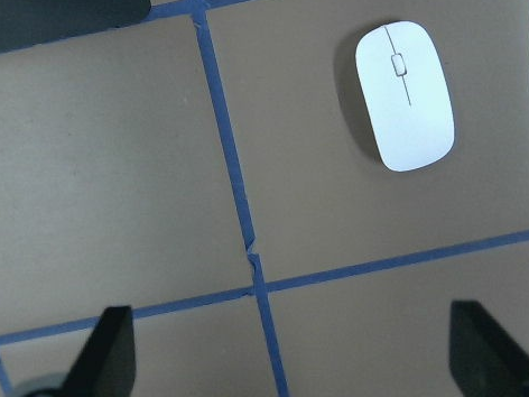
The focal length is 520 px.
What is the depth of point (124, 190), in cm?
37.4
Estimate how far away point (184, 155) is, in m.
0.368
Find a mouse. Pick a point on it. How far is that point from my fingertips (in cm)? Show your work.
Where the fingertips would meet: at (288, 315), depth ≈ 16.0 cm
Mouse: at (400, 72), depth ≈ 34.6 cm
Ahead = object depth - fingertip depth = 34.6 - 16.0 = 18.6 cm
Right of the fingertips ≈ 8.8 cm
Down from the fingertips ≈ -9.4 cm
Straight-line distance = √(ahead² + right² + down²) = √(18.6² + 8.8² + (-9.4)²) = 22.6 cm
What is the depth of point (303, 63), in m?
0.352
